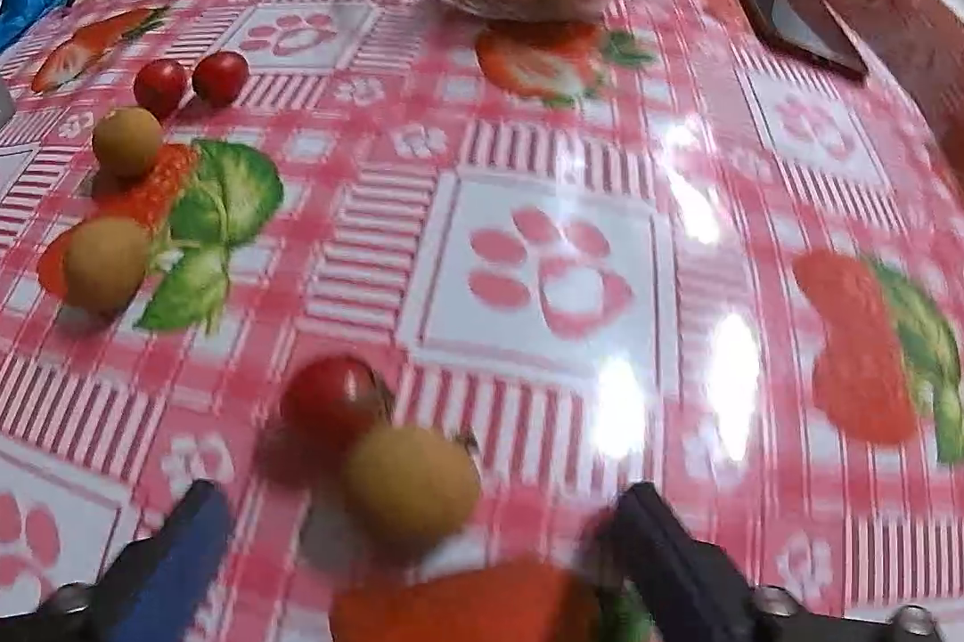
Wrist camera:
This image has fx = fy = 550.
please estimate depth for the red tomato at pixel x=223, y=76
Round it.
19 cm, roughly.
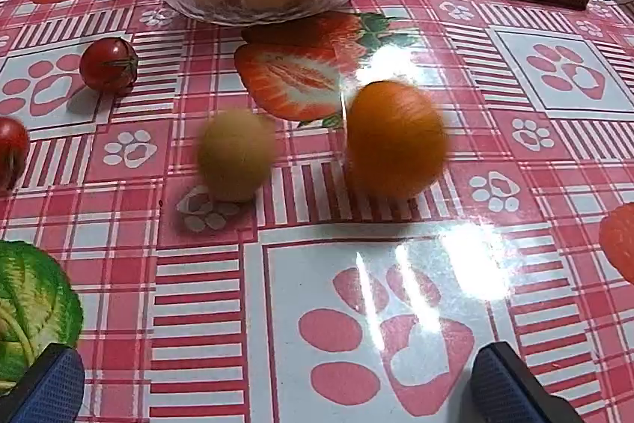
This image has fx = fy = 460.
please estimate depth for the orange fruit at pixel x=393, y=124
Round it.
12 cm, roughly.
